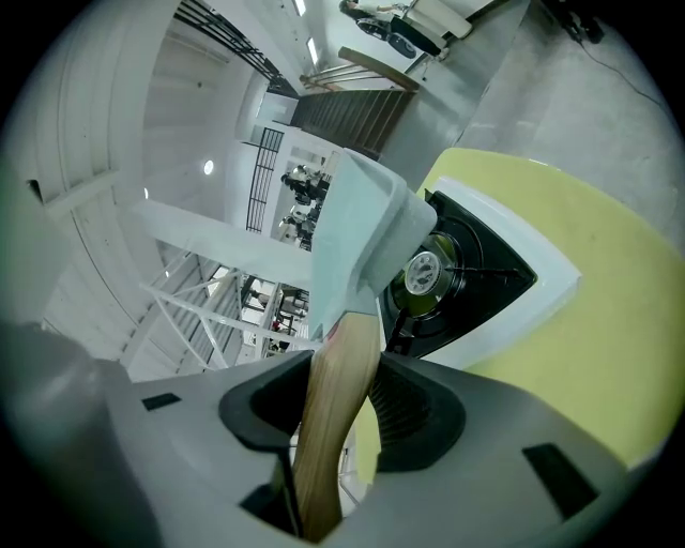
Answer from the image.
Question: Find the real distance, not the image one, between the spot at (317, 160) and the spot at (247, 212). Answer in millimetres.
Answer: 4048 mm

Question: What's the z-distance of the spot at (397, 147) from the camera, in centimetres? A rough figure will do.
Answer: 169 cm

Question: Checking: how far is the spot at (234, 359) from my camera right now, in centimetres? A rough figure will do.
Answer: 202 cm

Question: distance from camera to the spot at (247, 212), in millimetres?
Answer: 6830 mm

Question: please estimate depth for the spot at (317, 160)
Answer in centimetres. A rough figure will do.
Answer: 556 cm

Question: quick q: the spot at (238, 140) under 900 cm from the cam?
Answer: Yes

